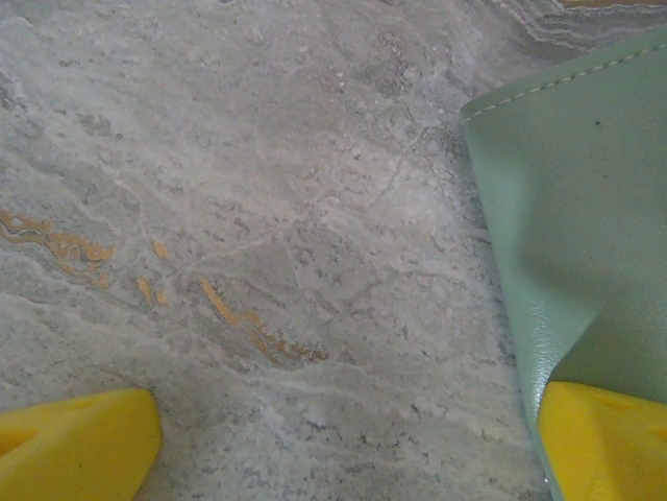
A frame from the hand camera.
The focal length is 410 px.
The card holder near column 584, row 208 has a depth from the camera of 3.3 in.
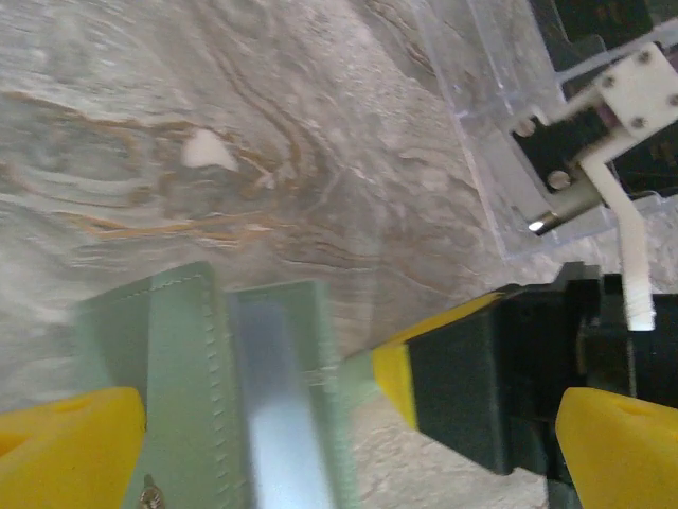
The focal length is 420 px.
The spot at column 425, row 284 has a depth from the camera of 8.9 in.
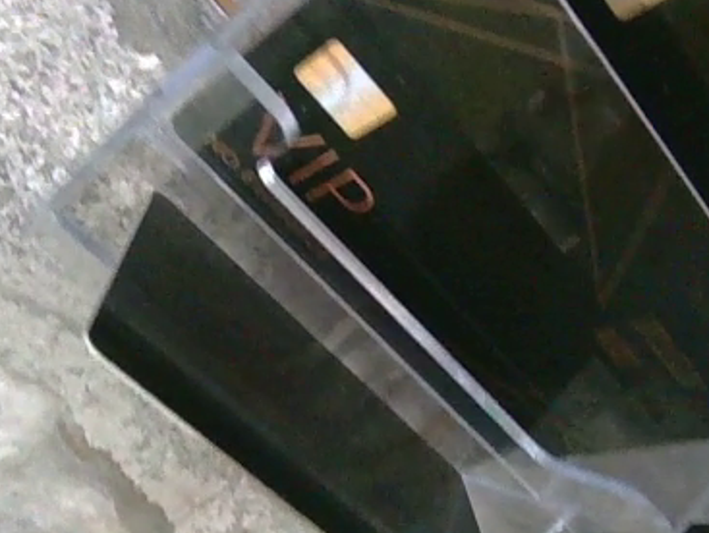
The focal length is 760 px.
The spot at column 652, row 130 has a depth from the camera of 3.3 in.
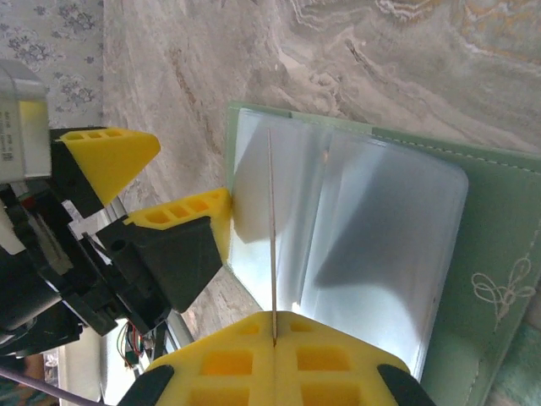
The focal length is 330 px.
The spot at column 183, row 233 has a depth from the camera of 6.1 in.
